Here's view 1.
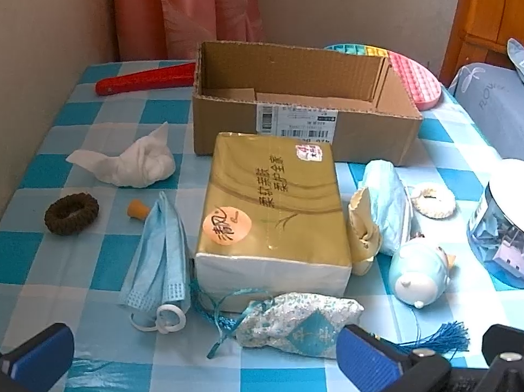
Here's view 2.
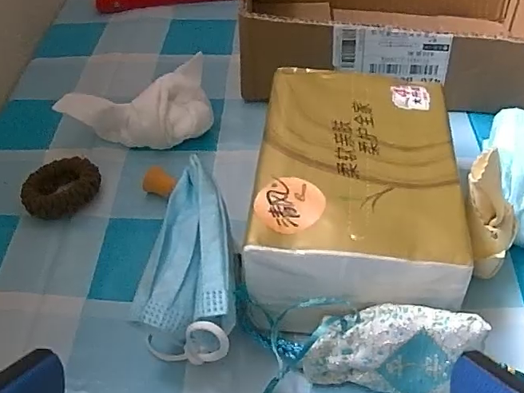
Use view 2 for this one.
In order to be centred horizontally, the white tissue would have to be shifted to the right.
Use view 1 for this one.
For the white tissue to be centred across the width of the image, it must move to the right.
